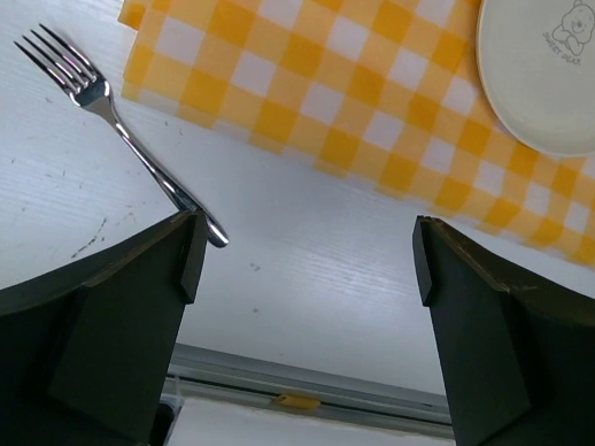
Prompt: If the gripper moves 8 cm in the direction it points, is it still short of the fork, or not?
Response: yes

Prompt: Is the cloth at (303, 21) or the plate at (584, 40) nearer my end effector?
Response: cloth

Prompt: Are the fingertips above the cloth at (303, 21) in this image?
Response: no

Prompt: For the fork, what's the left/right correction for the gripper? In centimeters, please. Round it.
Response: left: 17

